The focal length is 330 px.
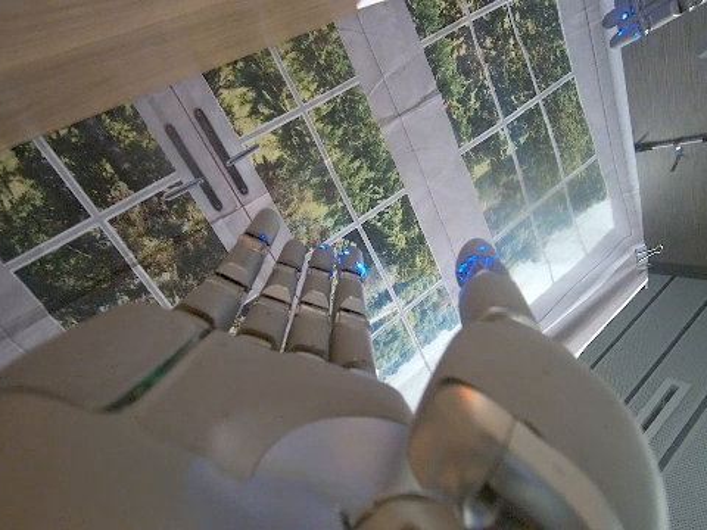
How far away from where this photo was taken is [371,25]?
1.890 ft

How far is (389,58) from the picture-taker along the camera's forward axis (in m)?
0.59

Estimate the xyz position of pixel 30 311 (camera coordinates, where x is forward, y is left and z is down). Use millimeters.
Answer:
(437, 423, 57)

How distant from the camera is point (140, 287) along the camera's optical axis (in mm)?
484

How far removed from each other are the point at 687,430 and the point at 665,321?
0.59 metres

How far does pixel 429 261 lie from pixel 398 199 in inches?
5.32

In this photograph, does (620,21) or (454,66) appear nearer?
(620,21)

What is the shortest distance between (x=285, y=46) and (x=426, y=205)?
34.8 cm

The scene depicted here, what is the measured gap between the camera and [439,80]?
0.64m

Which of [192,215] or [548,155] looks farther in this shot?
[548,155]

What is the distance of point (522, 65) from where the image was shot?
716 mm

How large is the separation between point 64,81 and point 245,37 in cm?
20.9

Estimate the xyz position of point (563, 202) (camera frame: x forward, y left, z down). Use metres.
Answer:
(0.798, -0.512, -0.140)

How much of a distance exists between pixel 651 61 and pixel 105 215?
2.11 meters

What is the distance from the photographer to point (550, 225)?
0.79 m

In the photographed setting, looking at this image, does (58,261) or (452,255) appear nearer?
(58,261)

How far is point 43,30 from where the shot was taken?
0.26 metres

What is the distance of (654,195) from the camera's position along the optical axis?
1728 millimetres

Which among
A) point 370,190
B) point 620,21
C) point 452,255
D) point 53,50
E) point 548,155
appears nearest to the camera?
point 53,50

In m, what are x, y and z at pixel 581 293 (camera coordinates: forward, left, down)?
(0.860, -0.603, 0.071)

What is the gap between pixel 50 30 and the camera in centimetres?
25.8

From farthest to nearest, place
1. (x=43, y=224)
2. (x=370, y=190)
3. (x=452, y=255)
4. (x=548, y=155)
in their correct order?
(x=548, y=155) > (x=452, y=255) > (x=370, y=190) > (x=43, y=224)

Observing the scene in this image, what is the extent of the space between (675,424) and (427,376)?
1.26 metres
